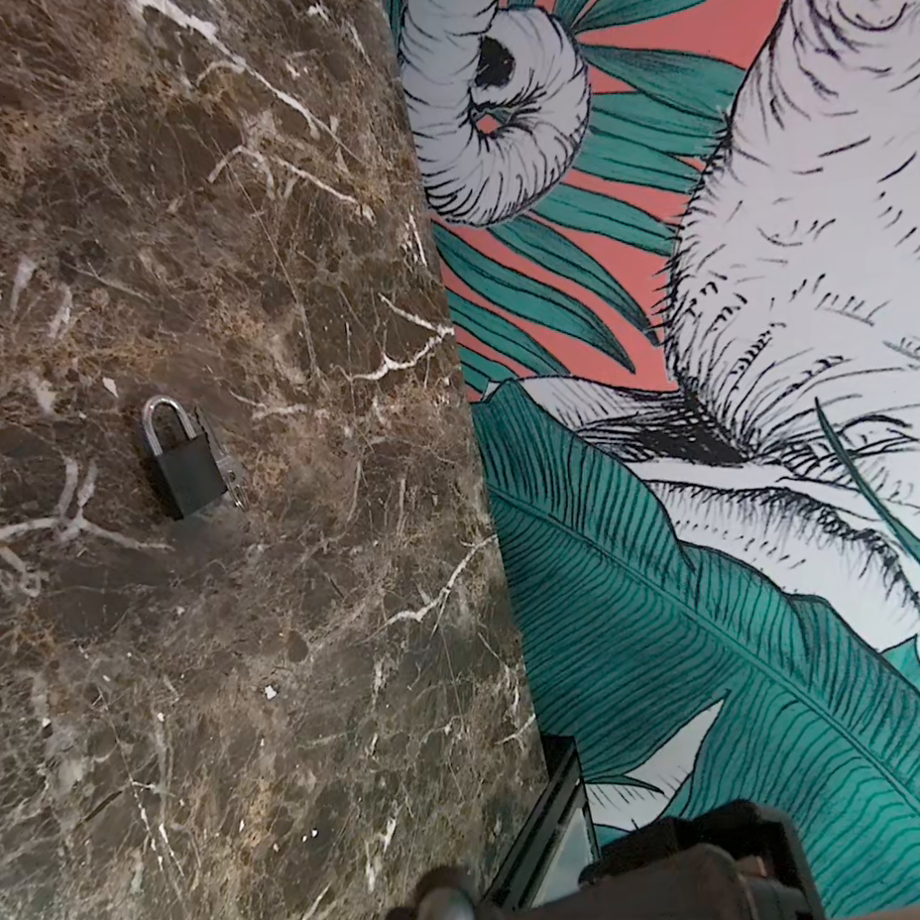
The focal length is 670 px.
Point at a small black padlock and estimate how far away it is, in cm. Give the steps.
Position in the image: (183, 467)
Edge pixels: (156, 395), (201, 509)
Size in pixels = sqrt((201 - 156)^2 + (509 - 395)^2) = 123 px
Real size: about 5.4 cm
Depth = focal length * real size / size in pixels = 670 * 5.4 / 123 = 29.4 cm
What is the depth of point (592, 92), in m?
0.565
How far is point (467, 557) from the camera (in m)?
0.562
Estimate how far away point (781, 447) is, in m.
0.563
